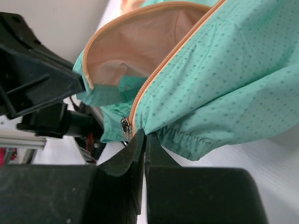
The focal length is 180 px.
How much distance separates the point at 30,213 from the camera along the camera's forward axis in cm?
2.9

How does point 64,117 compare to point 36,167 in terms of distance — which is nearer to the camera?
point 36,167

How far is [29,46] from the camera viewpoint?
0.576 feet

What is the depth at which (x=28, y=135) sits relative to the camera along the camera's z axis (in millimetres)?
638

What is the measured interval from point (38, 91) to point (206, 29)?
0.161m

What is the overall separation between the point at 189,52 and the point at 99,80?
0.083m

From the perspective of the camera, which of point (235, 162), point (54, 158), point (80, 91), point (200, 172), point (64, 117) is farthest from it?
point (54, 158)

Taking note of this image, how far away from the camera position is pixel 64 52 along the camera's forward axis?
62.9 cm

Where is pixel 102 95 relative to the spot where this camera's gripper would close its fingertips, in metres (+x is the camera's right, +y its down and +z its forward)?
(-0.043, -0.033, 0.025)

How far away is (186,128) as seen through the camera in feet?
0.446

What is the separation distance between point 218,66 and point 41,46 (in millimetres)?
174

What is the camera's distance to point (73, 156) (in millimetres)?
517

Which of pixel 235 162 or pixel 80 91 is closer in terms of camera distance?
pixel 80 91

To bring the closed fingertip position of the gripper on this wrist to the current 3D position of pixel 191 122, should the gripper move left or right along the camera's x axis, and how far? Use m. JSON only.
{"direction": "right", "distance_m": 0.033}

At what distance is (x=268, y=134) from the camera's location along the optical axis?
144mm

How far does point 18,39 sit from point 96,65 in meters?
0.086

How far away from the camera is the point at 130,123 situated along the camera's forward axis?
148 millimetres

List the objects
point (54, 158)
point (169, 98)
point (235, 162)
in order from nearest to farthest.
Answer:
point (169, 98)
point (235, 162)
point (54, 158)

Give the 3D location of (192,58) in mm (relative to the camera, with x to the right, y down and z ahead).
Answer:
(30, -40, 141)

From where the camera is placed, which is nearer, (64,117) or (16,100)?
(16,100)

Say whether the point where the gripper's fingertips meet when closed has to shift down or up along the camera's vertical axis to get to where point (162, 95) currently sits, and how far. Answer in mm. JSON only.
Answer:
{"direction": "up", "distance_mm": 31}

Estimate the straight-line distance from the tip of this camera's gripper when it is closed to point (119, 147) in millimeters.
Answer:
246

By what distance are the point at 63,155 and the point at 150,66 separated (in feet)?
1.638

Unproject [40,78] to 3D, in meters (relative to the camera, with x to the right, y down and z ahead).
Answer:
(-0.104, -0.030, 0.167)

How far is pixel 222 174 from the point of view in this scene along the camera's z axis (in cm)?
3.3

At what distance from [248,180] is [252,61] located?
133mm

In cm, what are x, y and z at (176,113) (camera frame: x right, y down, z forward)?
(1.6, 0.2, 12.9)
